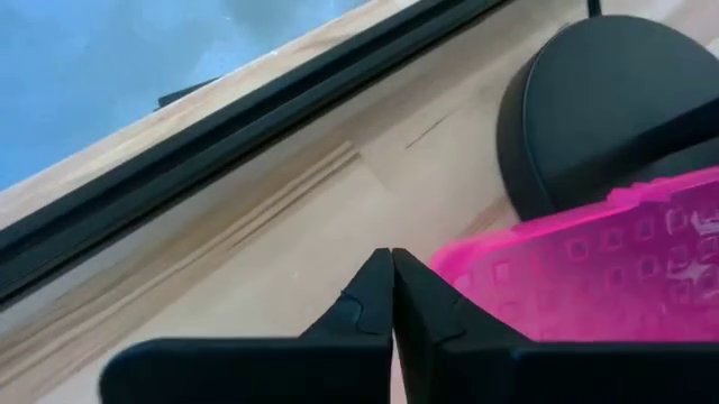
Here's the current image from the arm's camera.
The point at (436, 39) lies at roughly 195 millimetres from the camera.
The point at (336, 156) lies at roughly 177 millimetres from the camera.
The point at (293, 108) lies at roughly 163 millimetres from the camera.
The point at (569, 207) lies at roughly 164 millimetres from the camera.
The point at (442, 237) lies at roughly 177 millimetres from the camera.
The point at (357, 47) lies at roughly 173 millimetres from the camera.
